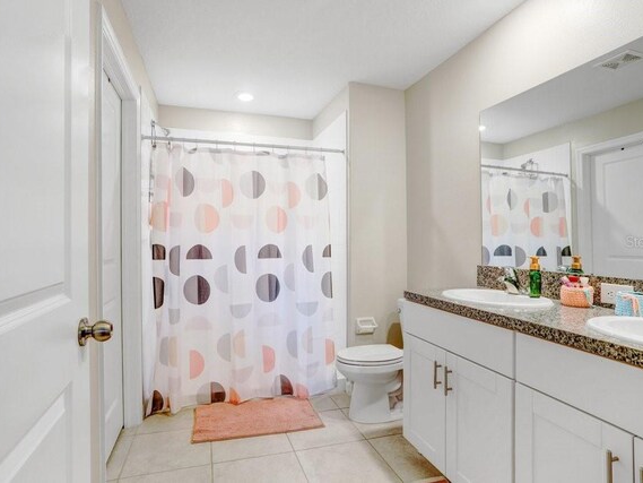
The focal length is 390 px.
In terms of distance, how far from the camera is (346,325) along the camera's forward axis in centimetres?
298

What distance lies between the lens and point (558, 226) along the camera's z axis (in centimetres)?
186

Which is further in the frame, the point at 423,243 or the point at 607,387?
the point at 423,243

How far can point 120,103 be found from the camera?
7.80 feet

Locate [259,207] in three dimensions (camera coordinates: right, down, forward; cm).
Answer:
(-45, -25, 288)

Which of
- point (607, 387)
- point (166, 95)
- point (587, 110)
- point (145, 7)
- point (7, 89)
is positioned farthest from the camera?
point (166, 95)

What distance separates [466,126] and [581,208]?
0.91m

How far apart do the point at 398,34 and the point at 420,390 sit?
197 centimetres

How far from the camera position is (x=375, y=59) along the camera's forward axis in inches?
102

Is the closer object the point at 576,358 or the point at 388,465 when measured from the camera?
the point at 576,358

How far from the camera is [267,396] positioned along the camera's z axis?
9.45ft

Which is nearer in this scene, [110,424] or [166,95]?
[110,424]

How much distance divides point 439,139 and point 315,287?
138cm

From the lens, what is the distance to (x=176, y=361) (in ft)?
8.77

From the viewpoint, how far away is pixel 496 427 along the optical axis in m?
1.43

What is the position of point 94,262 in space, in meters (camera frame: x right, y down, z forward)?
(-0.83, 0.08, 1.46)

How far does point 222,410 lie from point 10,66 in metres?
2.55

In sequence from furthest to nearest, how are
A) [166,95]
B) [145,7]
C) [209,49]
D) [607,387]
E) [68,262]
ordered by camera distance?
[166,95] → [209,49] → [145,7] → [607,387] → [68,262]

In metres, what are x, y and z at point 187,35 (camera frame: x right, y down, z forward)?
(-0.78, -1.20, 2.31)

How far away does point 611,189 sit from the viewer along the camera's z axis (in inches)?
63.6

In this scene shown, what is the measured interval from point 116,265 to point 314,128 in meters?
2.24

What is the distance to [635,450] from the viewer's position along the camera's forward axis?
3.19 feet

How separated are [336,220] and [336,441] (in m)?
1.66
